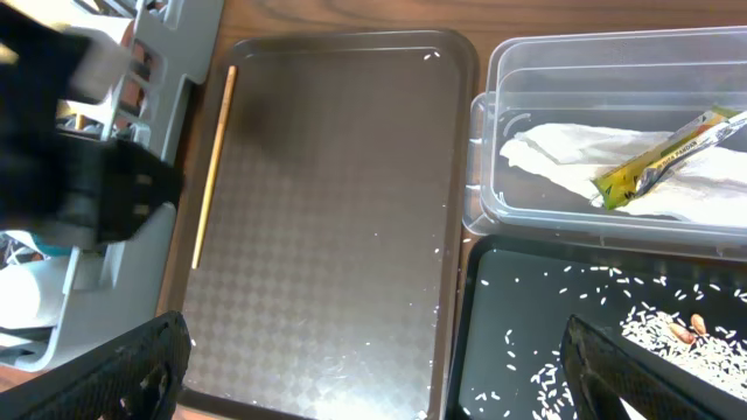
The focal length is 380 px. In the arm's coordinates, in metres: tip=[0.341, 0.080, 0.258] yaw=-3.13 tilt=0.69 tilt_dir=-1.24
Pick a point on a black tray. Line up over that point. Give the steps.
Black tray: at (525, 307)
Where the gripper would land: (443, 309)
Error right in the picture: about 0.070 m
Error up in the picture: about 0.003 m
Picture right, in the arm's axes = (cos(yaw), sin(yaw)) = (cos(-3.13), sin(-3.13)) = (-1.000, -0.012)
Picture up, in the arm's axes = (-sin(yaw), cos(yaw)) = (0.012, -1.000)
Move = error right * picture right + error up * picture up = 0.070 * (-1.000, -0.012) + 0.003 * (0.012, -1.000) = (-0.070, -0.004) m
Goal = tip + move = (0.341, 0.080) + (-0.070, -0.004) = (0.271, 0.076) m
Length of the move = sqrt((-0.070)^2 + (-0.004)^2) = 0.070 m
Lined up before the move (within 0.02 m)? 0.070 >= 0.02, so no
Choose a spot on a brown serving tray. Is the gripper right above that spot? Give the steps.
Brown serving tray: at (320, 296)
Where the gripper would land: (443, 309)
Error right in the picture: about -0.120 m
Error up in the picture: about 0.009 m
Picture right, in the arm's axes = (cos(yaw), sin(yaw)) = (cos(-3.13), sin(-3.13)) = (-1.000, -0.012)
Picture up, in the arm's axes = (-sin(yaw), cos(yaw)) = (0.012, -1.000)
Move = error right * picture right + error up * picture up = -0.120 * (-1.000, -0.012) + 0.009 * (0.012, -1.000) = (0.120, -0.008) m
Goal = tip + move = (0.341, 0.080) + (0.120, -0.008) = (0.461, 0.072) m
Length of the move = sqrt(0.120^2 + (-0.008)^2) = 0.120 m
Lined up (within 0.02 m)? 0.120 >= 0.02, so no
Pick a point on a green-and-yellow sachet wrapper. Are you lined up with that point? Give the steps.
Green-and-yellow sachet wrapper: at (626, 182)
Where the gripper would land: (443, 309)
Error right in the picture: about 0.144 m
Error up in the picture: about 0.098 m
Picture right, in the arm's axes = (cos(yaw), sin(yaw)) = (cos(-3.13), sin(-3.13)) = (-1.000, -0.012)
Picture up, in the arm's axes = (-sin(yaw), cos(yaw)) = (0.012, -1.000)
Move = error right * picture right + error up * picture up = 0.144 * (-1.000, -0.012) + 0.098 * (0.012, -1.000) = (-0.143, -0.100) m
Goal = tip + move = (0.341, 0.080) + (-0.143, -0.100) = (0.198, -0.020) m
Length of the move = sqrt((-0.143)^2 + (-0.100)^2) = 0.174 m
Lined up (within 0.02 m)? 0.174 >= 0.02, so no
